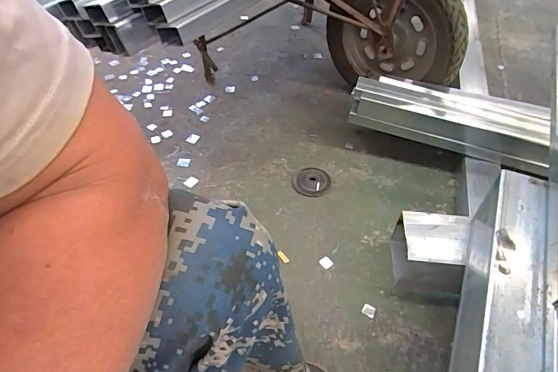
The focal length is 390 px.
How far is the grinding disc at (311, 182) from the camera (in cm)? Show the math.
Opposite edges: (291, 182), (331, 182)
Physical span ~ 9.6 cm
Span in the image = 331 - 291 = 40 px
Distance from the camera = focal length * physical span / span in the image = 390 * 9.6 / 40 = 93.6 cm
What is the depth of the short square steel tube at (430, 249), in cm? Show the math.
Opposite edges: (430, 213), (430, 297)
Physical span ~ 14.4 cm
Span in the image = 297 - 213 = 84 px
Distance from the camera = focal length * physical span / span in the image = 390 * 14.4 / 84 = 66.9 cm
